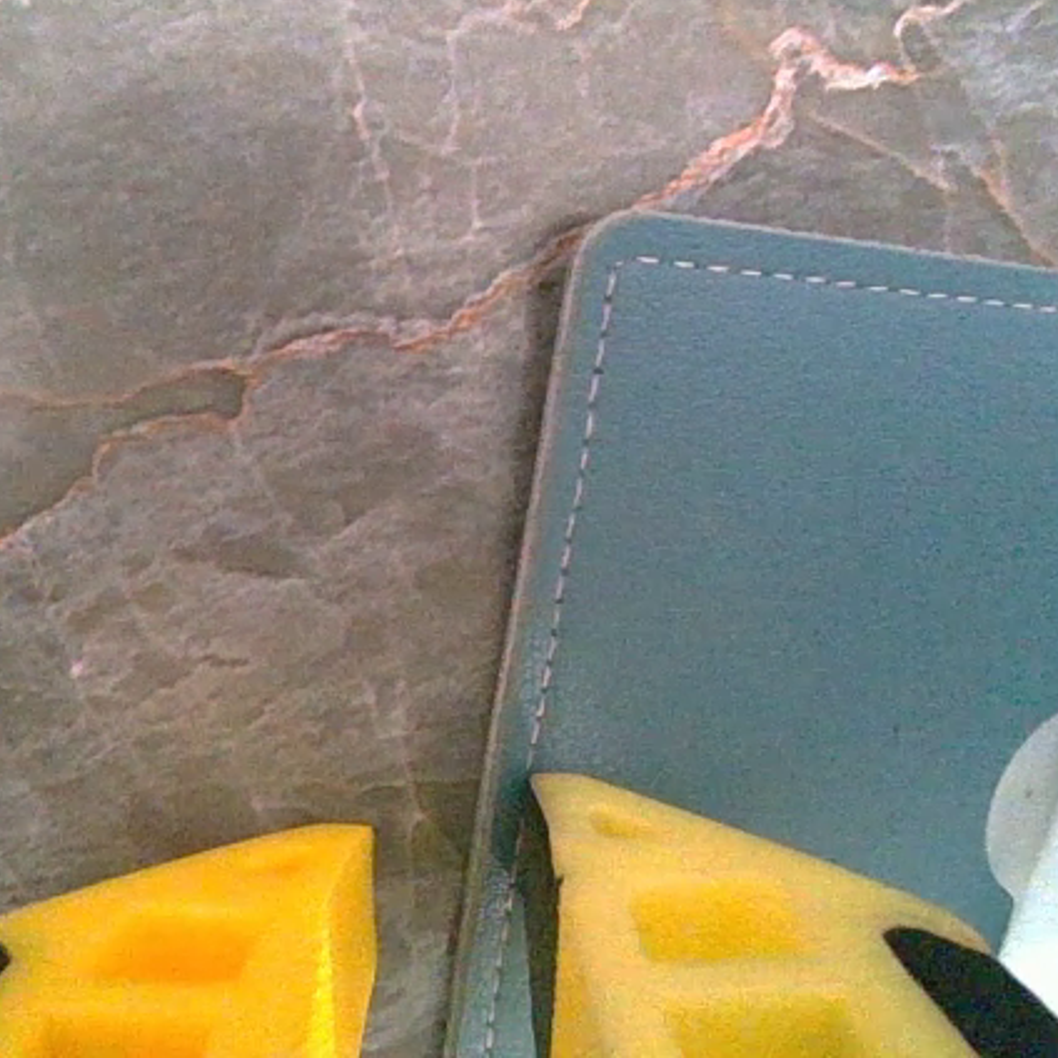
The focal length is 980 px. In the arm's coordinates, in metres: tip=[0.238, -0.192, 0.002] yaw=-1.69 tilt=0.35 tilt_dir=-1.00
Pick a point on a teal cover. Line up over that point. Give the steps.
Teal cover: at (842, 537)
Spot straight below the gripper: (442, 824)
Gap right in the picture ~ 0.038 m
Gap up in the picture ~ 0.027 m
Picture right, in the arm's axes = (cos(yaw), sin(yaw)) = (cos(-1.69), sin(-1.69)) = (-0.119, -0.993)
Picture up, in the arm's axes = (-sin(yaw), cos(yaw)) = (0.993, -0.119)
Move = gap right * picture right + gap up * picture up = 0.038 * (-0.119, -0.993) + 0.027 * (0.993, -0.119) = (0.022, -0.041) m
Goal = tip + move = (0.238, -0.192) + (0.022, -0.041) = (0.260, -0.233) m
Length of the move = sqrt(0.022**2 + (-0.041)**2) = 0.047 m
Lined up already (within 0.02 m)? 0.047 >= 0.02, so no
